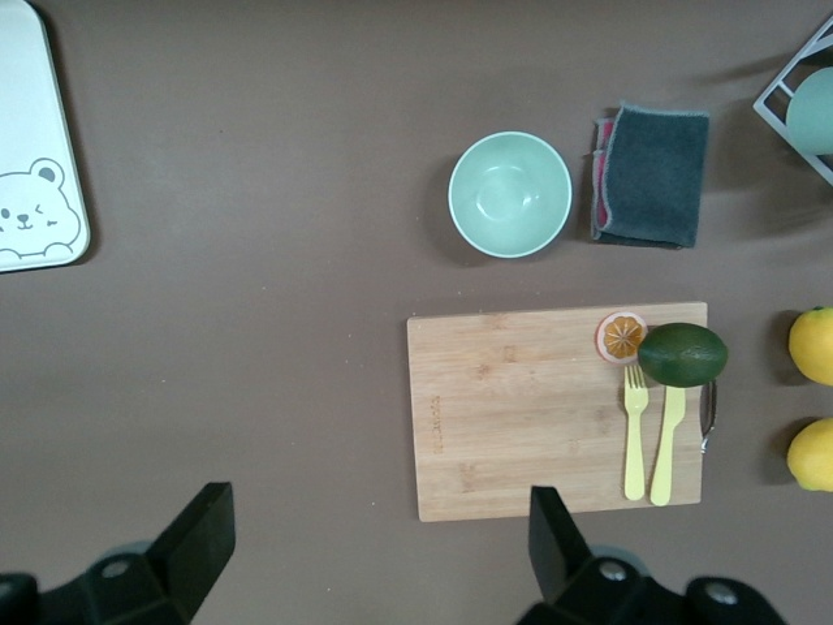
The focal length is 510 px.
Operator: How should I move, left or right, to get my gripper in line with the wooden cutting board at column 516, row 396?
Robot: Right.
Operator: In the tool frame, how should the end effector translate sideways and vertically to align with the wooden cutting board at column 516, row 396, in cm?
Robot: 12.1 cm to the right, then 7.6 cm down.
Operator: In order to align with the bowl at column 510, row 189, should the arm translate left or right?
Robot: Right.
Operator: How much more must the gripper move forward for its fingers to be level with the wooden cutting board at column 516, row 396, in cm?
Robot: 38.6 cm.
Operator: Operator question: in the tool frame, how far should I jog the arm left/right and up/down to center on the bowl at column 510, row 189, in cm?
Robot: 10.9 cm to the right, then 14.7 cm up.
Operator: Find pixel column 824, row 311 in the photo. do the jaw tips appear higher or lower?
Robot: Lower.
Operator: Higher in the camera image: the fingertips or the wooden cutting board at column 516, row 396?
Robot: The wooden cutting board at column 516, row 396.
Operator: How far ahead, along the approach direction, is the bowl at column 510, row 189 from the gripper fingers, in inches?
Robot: 14.8 in.
